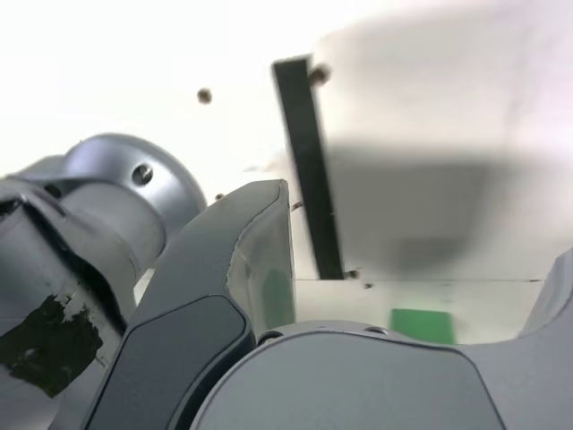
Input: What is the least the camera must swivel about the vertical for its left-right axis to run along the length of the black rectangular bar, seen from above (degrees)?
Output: 77
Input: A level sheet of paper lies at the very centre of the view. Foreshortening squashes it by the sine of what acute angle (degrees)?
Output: 53
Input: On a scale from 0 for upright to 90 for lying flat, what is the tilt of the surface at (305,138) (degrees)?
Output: 90
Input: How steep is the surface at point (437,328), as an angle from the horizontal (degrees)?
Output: 88
